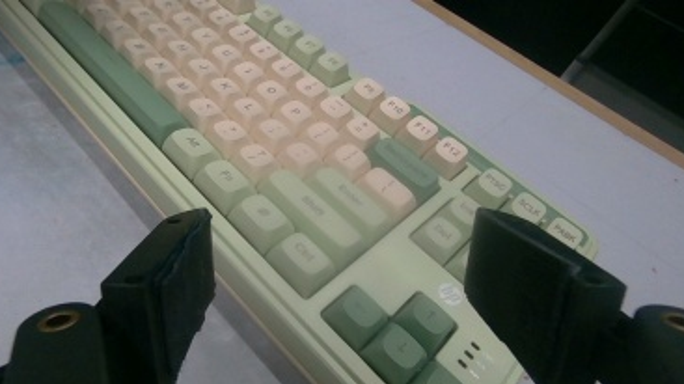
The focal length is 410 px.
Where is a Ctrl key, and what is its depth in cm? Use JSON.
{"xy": [297, 258], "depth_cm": 15.2}
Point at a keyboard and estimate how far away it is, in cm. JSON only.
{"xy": [239, 120], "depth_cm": 19.5}
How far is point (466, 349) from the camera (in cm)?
15.0
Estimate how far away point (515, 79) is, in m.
0.378
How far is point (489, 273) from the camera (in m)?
0.093
